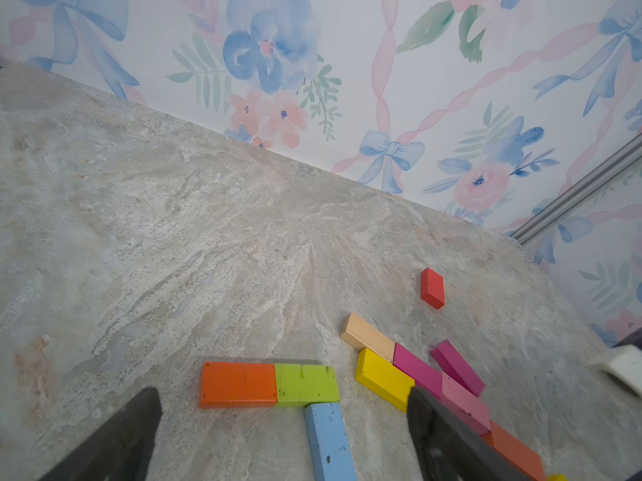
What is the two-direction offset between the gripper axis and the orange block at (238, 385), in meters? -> Left 0.036m; down 0.098m.
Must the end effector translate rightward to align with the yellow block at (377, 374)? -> Yes.
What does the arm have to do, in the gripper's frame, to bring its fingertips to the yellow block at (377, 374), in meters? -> Right 0.090m; down 0.137m; forward 0.118m.
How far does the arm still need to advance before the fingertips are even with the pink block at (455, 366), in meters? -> 0.155m.
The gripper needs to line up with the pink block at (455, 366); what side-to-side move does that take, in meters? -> Right 0.196m.
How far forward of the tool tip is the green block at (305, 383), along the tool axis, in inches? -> 3.7in.
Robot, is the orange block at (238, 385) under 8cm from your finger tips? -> No.
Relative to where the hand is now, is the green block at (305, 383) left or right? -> Right.
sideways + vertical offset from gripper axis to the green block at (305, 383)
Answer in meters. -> Right 0.017m; down 0.115m.
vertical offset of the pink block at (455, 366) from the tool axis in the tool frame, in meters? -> Down 0.170m.
